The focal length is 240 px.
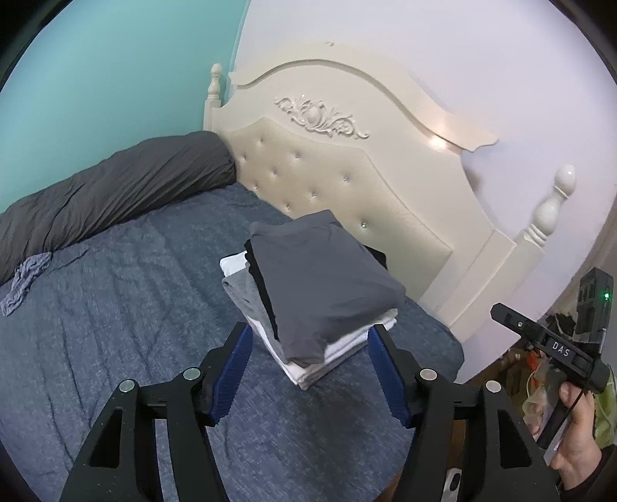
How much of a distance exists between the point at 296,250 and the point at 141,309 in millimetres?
446

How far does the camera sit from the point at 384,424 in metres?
0.41

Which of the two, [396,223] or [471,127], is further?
[396,223]

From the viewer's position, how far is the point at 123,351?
0.41m

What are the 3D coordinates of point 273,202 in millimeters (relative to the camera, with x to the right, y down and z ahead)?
(-136, -241, 894)

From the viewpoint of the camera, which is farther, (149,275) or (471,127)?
(149,275)

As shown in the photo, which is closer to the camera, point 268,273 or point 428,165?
point 268,273

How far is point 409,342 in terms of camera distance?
1.833 ft

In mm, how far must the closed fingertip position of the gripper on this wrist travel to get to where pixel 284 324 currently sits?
184

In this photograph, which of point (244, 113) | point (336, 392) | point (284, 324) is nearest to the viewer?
point (284, 324)

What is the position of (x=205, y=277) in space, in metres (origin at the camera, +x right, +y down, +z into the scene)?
(-0.294, 0.032, 0.635)

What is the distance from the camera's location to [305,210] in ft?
2.65

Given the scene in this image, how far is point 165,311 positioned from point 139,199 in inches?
19.00

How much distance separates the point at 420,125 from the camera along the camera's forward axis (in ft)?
1.49

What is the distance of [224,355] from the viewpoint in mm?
92

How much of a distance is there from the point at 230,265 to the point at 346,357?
330 mm

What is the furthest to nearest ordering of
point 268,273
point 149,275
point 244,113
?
point 244,113
point 149,275
point 268,273

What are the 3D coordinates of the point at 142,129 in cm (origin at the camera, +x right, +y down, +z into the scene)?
(-79.6, -65.0, 79.6)

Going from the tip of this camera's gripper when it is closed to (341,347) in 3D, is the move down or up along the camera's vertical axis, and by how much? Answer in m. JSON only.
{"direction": "down", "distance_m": 0.103}

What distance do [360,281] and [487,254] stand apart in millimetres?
373

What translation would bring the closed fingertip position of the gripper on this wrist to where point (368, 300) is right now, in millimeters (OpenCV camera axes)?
(92, 19, 231)

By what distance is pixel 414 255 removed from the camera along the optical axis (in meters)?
0.60

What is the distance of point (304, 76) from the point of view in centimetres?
58.1

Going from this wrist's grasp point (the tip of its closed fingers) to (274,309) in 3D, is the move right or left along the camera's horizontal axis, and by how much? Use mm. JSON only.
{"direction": "left", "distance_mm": 46}

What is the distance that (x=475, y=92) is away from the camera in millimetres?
377

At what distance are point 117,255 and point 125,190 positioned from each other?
0.25 metres

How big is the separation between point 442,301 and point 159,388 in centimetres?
70.7
